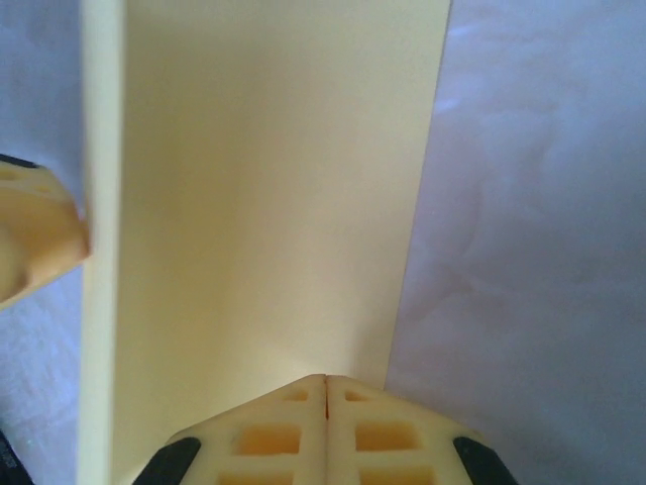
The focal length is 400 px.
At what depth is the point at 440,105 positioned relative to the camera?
75 mm

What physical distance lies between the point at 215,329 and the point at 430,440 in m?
0.086

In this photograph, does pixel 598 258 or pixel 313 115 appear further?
pixel 313 115

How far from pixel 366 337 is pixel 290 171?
4.5cm

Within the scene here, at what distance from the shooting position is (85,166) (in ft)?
0.564

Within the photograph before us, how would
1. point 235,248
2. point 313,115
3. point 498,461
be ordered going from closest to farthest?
1. point 498,461
2. point 313,115
3. point 235,248

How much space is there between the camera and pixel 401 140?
0.264 feet

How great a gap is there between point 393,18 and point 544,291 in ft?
0.193

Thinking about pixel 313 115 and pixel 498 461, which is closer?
pixel 498 461

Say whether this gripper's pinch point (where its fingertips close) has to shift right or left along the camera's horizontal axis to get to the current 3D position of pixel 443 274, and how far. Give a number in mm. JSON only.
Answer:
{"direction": "right", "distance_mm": 23}

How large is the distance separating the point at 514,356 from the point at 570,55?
0.170ft

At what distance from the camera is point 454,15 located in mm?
71

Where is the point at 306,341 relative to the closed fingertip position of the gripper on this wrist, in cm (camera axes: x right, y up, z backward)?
(-0.5, 1.0, -1.3)

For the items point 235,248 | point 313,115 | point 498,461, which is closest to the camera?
point 498,461

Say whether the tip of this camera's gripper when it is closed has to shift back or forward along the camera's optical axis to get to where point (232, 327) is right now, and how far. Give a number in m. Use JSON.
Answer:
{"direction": "forward", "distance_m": 0.032}

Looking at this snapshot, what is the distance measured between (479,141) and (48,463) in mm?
364

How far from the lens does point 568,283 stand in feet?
0.217

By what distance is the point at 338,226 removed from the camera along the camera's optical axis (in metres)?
0.094

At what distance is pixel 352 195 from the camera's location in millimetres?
90

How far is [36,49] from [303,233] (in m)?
0.182

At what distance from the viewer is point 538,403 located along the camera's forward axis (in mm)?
72

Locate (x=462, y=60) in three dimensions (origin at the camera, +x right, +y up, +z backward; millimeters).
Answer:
(25, 34, -71)

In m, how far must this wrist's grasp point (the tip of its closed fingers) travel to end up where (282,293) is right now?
0.030

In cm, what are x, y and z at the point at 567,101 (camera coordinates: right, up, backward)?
(3.9, 2.3, -6.2)

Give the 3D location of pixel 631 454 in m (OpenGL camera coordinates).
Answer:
(0.050, -0.034, -0.064)

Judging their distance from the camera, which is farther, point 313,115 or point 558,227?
point 313,115

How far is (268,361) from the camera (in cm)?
11.7
